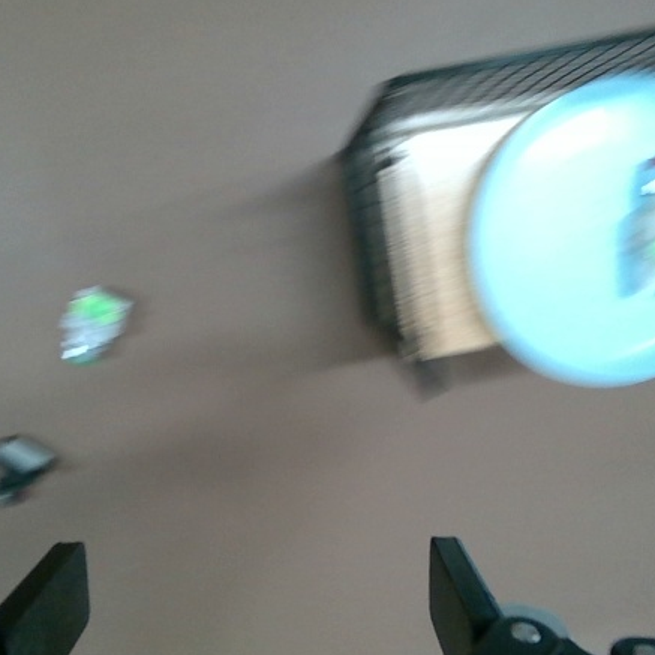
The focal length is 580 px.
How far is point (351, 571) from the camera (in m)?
0.588
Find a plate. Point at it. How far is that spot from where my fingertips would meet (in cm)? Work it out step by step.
Where the fingertips would meet: at (261, 552), depth ~ 16.4 cm
Plate: at (558, 200), depth ~ 36.1 cm
Forward = object depth - fingertip depth = 36.1 - 16.4 = 19.7 cm
Right of the fingertips ~ 17.2 cm
Down from the fingertips ~ -14.5 cm
Distance = sqrt(forward**2 + right**2 + down**2) = sqrt(19.7**2 + 17.2**2 + (-14.5)**2) = 29.9 cm
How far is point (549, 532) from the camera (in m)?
0.583
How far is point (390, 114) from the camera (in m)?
0.342
